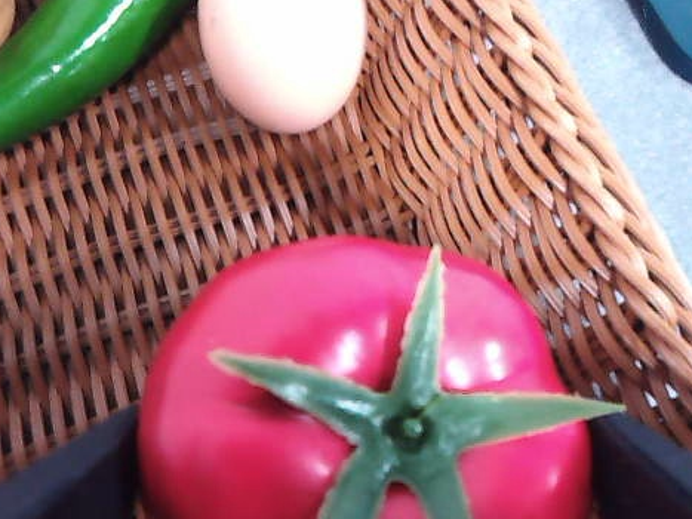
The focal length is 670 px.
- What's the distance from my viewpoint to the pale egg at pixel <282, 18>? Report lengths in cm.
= 16.4
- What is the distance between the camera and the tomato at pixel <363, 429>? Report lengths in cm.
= 9.3
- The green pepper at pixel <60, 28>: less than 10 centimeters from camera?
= no
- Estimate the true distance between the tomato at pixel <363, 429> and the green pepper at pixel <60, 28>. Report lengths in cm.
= 14.2
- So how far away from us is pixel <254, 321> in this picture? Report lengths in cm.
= 10.6
